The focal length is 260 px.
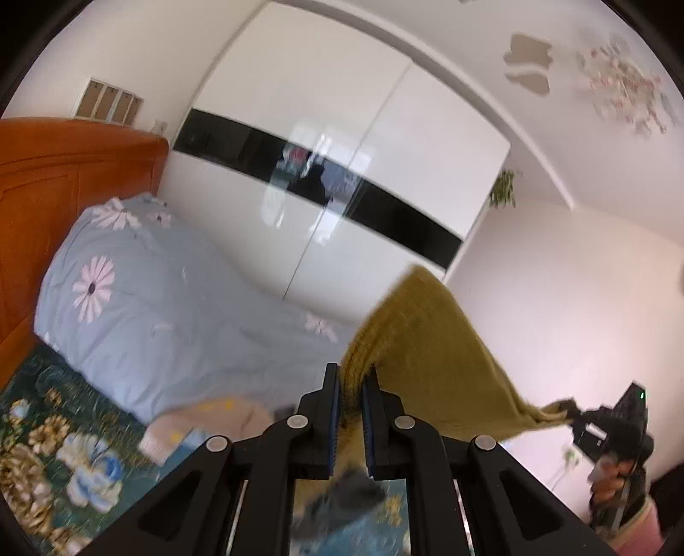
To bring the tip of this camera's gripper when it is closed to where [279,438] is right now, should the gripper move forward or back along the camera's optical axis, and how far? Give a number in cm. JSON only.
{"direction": "back", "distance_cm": 6.2}

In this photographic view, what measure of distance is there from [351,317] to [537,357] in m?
1.629

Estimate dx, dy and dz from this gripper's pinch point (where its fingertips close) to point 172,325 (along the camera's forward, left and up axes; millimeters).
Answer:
(492, 486, -58)

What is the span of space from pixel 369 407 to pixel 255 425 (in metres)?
0.657

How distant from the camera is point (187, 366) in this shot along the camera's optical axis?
0.611m

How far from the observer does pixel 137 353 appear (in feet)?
1.812

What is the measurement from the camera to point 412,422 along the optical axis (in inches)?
3.00

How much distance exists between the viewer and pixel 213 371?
25.85 inches

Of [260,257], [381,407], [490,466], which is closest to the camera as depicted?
[490,466]

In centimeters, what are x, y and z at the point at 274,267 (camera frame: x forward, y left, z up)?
(172.3, 47.9, 17.0)

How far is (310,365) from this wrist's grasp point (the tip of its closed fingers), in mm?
894

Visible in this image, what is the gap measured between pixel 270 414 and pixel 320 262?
1238mm

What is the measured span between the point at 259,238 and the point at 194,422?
129.7 centimetres

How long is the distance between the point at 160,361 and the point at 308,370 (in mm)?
532

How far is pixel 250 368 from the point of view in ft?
2.489

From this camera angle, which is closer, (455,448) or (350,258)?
(455,448)

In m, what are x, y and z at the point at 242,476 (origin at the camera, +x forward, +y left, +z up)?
(0.063, 0.033, -0.058)

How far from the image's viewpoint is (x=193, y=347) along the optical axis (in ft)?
2.127

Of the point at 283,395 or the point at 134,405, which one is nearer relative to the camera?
the point at 134,405

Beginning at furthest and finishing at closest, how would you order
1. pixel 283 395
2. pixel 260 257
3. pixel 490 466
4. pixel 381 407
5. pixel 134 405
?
pixel 260 257
pixel 283 395
pixel 134 405
pixel 381 407
pixel 490 466

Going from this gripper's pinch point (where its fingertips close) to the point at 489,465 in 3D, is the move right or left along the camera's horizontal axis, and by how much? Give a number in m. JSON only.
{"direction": "right", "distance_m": 0.042}

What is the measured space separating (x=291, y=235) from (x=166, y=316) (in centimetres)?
114.0

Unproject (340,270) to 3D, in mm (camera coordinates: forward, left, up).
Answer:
(1810, 31, 150)

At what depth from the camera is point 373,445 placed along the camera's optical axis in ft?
0.234

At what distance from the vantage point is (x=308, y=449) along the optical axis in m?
0.069

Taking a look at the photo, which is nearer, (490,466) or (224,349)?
(490,466)

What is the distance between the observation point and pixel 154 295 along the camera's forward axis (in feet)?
1.990
